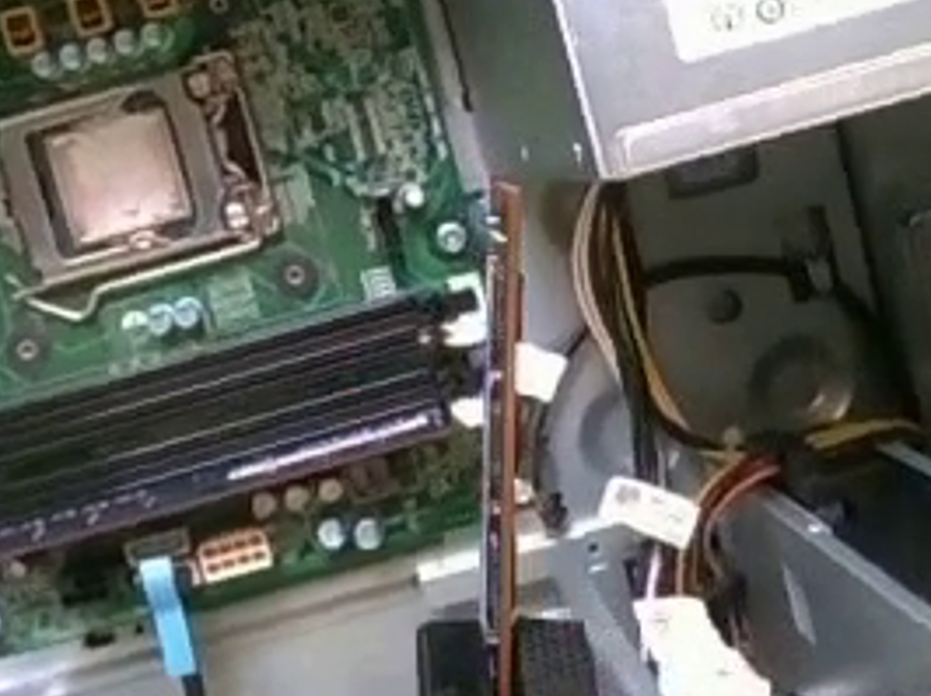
The real-world width of the processor socket at (134, 180) is close to 6.7 cm.
Looking through the camera, the processor socket at (134, 180) is about 36.7 cm away.
